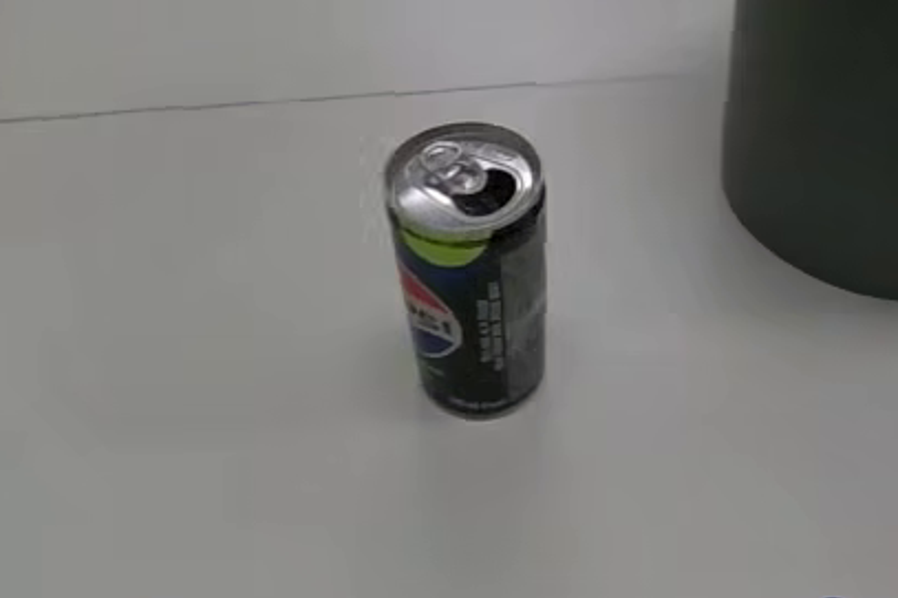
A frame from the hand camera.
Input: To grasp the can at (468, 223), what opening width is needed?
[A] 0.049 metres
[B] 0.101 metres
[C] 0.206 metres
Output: A
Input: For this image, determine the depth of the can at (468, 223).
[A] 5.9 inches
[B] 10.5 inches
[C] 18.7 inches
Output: B
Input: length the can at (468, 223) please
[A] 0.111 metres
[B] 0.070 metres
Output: A
